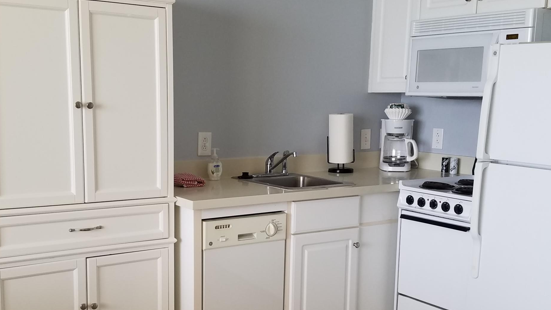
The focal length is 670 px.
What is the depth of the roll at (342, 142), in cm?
400.7
